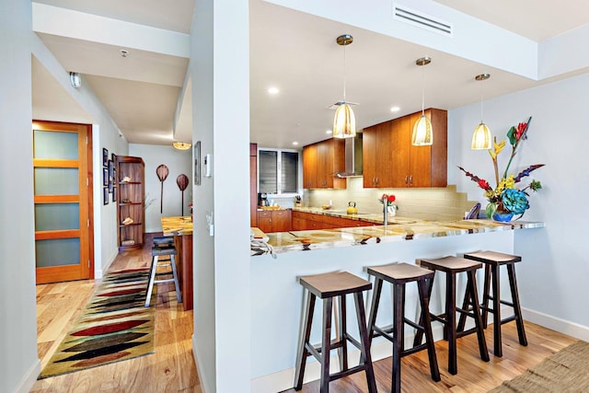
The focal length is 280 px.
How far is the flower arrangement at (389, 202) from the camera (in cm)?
288.9
